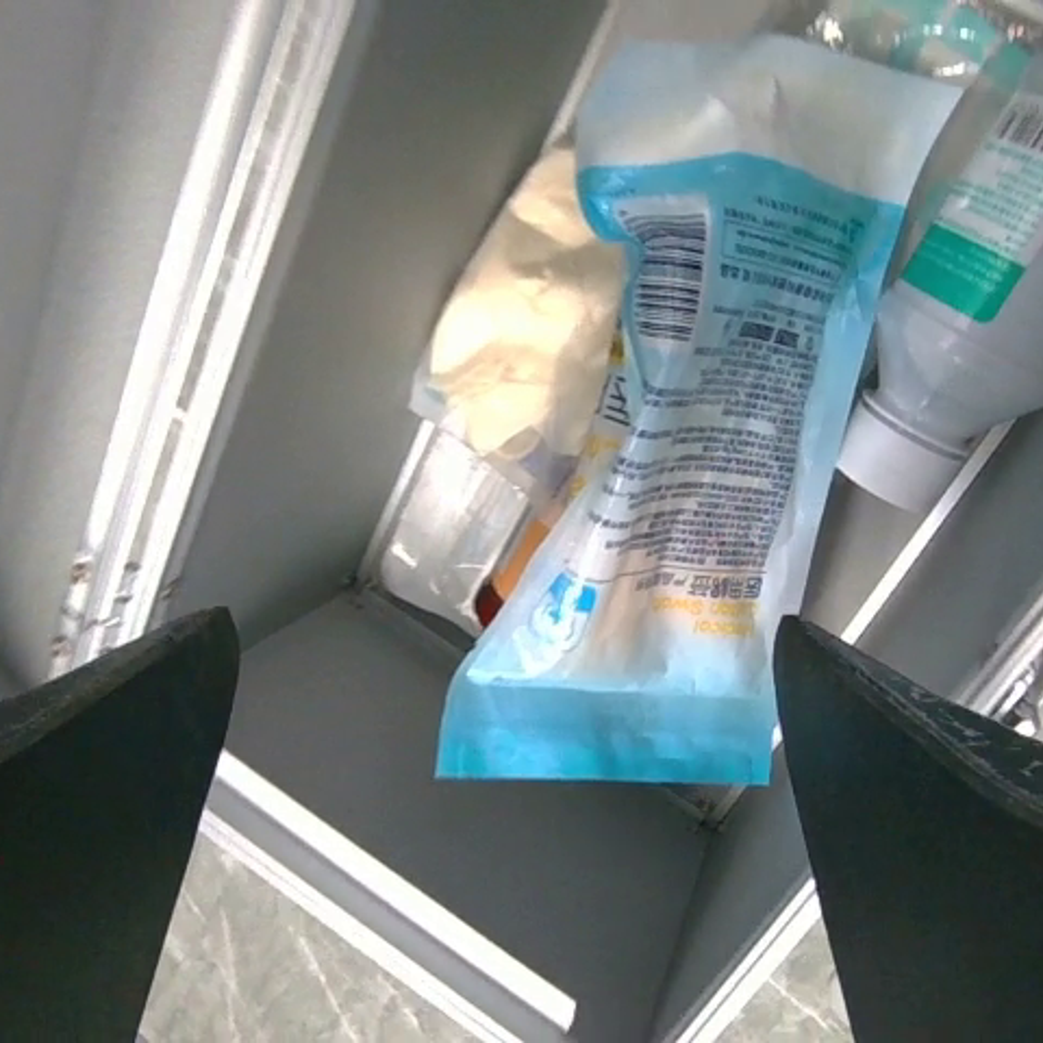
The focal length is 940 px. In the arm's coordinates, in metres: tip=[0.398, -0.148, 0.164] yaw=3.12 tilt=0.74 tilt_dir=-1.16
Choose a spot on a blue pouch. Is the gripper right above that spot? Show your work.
Blue pouch: at (687, 435)
Going straight down, the gripper lands at: (612, 551)
Gap right in the picture ≈ 0.011 m
Gap up in the picture ≈ 0.024 m
Picture right, in the arm's axes = (cos(yaw), sin(yaw)) = (cos(3.12), sin(3.12)) = (-1.000, 0.022)
Picture up, in the arm's axes = (-sin(yaw), cos(yaw)) = (-0.022, -1.000)
Move = gap right × picture right + gap up × picture up = 0.011 × (-1.000, 0.022) + 0.024 × (-0.022, -1.000) = (-0.012, -0.024) m
New position = tip + move = (0.398, -0.148) + (-0.012, -0.024) = (0.386, -0.172) m
Length of the move = √((-0.012)² + (-0.024)²) = 0.027 m
Lined up (within 0.02 m)? 0.027 ≥ 0.02, so no
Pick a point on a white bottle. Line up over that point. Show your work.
White bottle: at (1013, 240)
Going straight down, the gripper lands at: (612, 551)
Gap right in the picture ≈ 0.075 m
Gap up in the picture ≈ 0.068 m
Picture right, in the arm's axes = (cos(yaw), sin(yaw)) = (cos(3.12), sin(3.12)) = (-1.000, 0.022)
Picture up, in the arm's axes = (-sin(yaw), cos(yaw)) = (-0.022, -1.000)
Move = gap right × picture right + gap up × picture up = 0.075 × (-1.000, 0.022) + 0.068 × (-0.022, -1.000) = (-0.076, -0.066) m
New position = tip + move = (0.398, -0.148) + (-0.076, -0.066) = (0.322, -0.214) m
Length of the move = √((-0.076)² + (-0.066)²) = 0.101 m
Already lined up (within 0.02 m)? 0.101 ≥ 0.02, so no
